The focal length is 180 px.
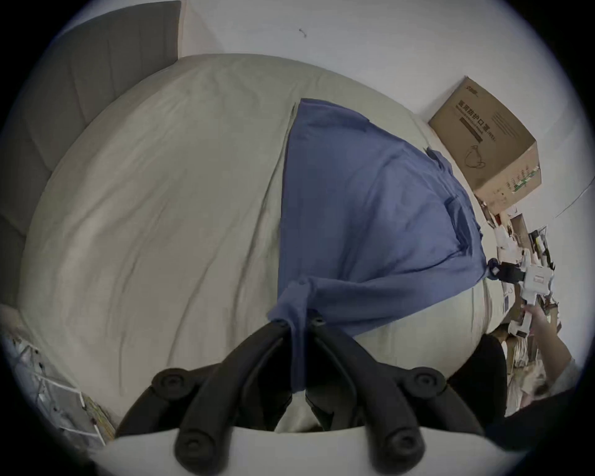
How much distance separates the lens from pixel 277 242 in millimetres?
181

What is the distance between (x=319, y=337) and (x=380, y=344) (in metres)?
0.154

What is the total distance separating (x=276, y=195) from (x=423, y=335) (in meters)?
0.285

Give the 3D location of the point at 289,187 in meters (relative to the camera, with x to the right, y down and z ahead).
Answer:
(-0.011, -0.064, 0.213)

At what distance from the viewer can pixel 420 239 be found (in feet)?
0.791

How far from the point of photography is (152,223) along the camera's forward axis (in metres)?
0.147

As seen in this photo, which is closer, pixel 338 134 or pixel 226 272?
pixel 226 272

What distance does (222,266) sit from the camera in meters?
0.155

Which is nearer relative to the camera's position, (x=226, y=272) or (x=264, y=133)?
(x=226, y=272)

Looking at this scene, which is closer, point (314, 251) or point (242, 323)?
point (242, 323)

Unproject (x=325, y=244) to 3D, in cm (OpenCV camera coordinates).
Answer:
(3.1, 0.6, 19.2)

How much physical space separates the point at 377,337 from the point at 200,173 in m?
0.291

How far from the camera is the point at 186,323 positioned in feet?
0.411

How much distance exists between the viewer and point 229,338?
0.434ft

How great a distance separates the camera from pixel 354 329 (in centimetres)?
16.2

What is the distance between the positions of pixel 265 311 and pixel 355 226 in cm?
14.5

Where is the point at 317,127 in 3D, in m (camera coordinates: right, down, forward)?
(0.037, -0.206, 0.282)

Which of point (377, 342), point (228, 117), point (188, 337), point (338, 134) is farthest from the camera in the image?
point (338, 134)

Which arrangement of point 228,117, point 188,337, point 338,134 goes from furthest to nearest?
point 338,134
point 228,117
point 188,337

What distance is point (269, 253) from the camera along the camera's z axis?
17.3 cm

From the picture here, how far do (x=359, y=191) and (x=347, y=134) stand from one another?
144 mm

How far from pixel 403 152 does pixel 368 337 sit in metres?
0.409

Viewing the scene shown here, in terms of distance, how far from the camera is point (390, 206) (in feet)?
0.814
